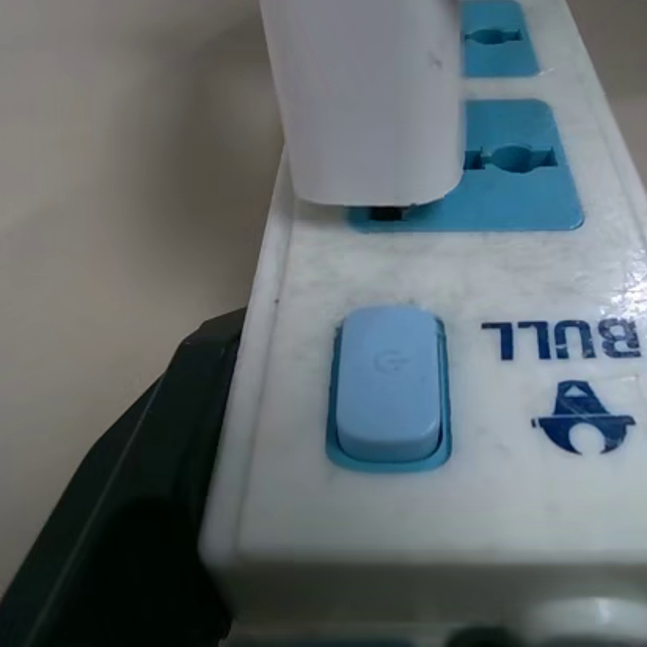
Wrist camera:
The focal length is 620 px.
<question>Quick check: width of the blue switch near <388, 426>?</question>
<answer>12 millimeters.</answer>
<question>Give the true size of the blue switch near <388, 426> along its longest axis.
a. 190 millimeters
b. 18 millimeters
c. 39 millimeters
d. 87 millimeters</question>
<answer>b</answer>
